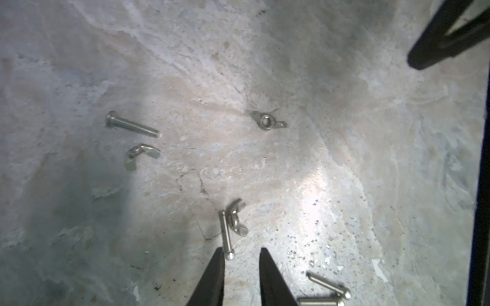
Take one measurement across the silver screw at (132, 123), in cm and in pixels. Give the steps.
Actual size ≈ 3.8 cm
Edges: (105, 117), (152, 128)
Size in the image = sqrt((152 - 105)^2 + (128 - 117)^2) = 48 px
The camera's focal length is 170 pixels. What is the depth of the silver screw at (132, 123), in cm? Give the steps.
Distance from the camera = focal length * actual size / size in the image = 170 * 3.8 / 48 = 13.5 cm
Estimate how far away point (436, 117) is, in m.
0.152
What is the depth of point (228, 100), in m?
0.142
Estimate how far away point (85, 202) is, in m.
0.137
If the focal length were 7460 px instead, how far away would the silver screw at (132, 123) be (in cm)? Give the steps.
Distance from the camera = focal length * actual size / size in the image = 7460 * 3.8 / 48 = 590.6 cm
